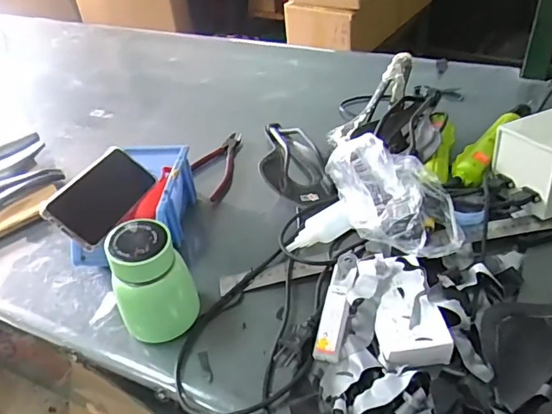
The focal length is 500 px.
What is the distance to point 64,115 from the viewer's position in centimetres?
97.9

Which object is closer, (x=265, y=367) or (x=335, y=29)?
(x=265, y=367)

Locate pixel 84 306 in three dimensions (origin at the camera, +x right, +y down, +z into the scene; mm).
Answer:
(-225, 117, 583)

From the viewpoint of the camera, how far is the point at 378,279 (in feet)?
1.720

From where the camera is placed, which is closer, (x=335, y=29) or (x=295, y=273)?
(x=295, y=273)

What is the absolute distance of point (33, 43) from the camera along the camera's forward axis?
1.298 m

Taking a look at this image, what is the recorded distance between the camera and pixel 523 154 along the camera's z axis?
0.592 m

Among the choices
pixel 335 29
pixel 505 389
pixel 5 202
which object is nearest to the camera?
pixel 505 389

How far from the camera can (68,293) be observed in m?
0.602

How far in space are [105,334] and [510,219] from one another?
1.641ft

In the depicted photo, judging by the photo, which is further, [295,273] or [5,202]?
[5,202]

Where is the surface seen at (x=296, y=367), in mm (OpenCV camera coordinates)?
(21, 160, 492)

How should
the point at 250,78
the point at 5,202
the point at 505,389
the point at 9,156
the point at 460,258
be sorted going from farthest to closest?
the point at 250,78, the point at 9,156, the point at 5,202, the point at 460,258, the point at 505,389

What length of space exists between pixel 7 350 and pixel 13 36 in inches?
32.68

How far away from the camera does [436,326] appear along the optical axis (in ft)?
1.570

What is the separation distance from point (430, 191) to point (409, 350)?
21.0 centimetres

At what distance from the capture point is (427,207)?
23.63 inches

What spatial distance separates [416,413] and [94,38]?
1.188 m

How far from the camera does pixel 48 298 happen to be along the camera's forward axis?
60.1 centimetres

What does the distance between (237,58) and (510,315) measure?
80.3 centimetres

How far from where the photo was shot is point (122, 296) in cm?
50.7

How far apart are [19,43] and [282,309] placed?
114.6 cm

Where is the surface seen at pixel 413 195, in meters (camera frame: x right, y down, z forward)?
(0.163, -0.014, 0.588)
